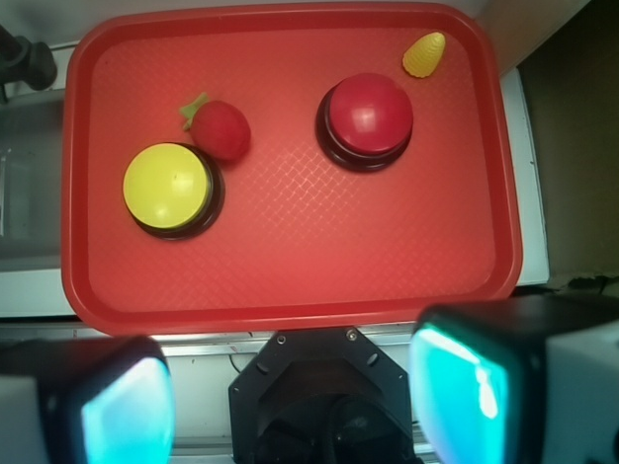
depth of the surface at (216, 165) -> Estimated at 27.9 cm.
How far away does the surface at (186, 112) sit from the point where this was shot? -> Estimated at 27.8 cm.
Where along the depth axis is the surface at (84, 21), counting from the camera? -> Approximately 29.5 cm.
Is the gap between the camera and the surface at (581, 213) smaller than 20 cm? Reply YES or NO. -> NO
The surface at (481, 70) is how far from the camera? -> Depth: 30.8 cm.
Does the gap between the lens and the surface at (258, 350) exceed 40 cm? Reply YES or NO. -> NO
